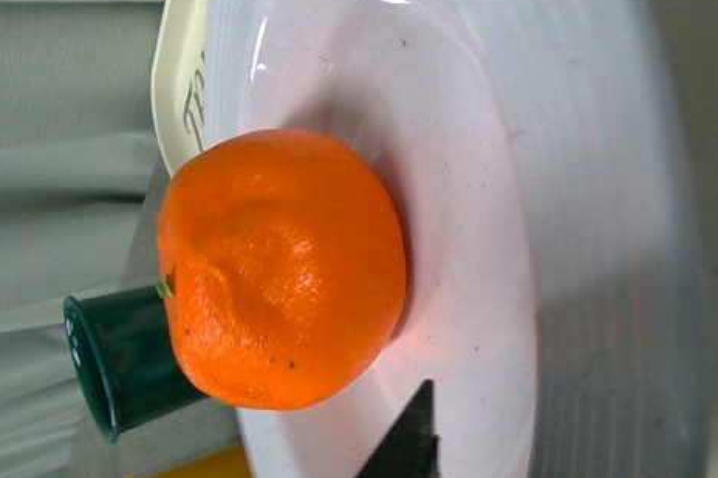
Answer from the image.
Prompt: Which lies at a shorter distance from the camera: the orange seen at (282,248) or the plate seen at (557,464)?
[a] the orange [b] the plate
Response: [b]

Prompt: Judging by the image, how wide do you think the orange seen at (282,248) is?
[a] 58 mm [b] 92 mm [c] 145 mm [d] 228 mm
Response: [a]

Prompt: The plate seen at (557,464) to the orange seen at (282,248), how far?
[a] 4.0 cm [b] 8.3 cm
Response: [b]

